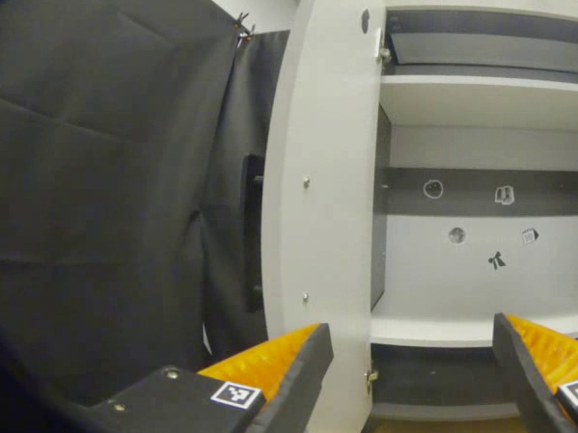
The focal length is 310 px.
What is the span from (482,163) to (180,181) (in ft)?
3.071

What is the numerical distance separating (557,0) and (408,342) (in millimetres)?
724

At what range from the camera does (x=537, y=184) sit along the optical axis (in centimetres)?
49.2

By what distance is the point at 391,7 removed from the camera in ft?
1.293

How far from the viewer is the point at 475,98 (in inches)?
16.10

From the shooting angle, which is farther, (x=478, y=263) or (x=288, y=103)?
(x=478, y=263)

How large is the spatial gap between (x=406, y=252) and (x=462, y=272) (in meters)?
0.137

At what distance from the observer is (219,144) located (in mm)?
1029

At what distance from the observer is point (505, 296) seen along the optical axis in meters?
0.549

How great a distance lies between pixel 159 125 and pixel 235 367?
115.8 cm

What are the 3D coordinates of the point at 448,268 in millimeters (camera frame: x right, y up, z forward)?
(336, -141, 605)

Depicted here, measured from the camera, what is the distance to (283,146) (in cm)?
20.0

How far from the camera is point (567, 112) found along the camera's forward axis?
1.179 ft

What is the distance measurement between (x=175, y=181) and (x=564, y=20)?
1.190 metres

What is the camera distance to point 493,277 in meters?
0.559

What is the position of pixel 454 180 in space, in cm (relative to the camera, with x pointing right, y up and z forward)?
(34.8, 8.1, 57.8)

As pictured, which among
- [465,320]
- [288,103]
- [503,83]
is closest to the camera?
[288,103]

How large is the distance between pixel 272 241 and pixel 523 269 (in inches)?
24.10

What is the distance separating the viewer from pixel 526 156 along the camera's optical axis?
504 millimetres

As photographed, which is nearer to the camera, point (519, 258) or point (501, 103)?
point (501, 103)

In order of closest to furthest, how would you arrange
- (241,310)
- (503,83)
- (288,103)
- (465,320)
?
1. (288,103)
2. (503,83)
3. (465,320)
4. (241,310)

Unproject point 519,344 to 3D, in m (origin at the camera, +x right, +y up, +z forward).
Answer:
(0.094, -0.073, 0.101)

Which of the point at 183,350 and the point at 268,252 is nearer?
the point at 268,252
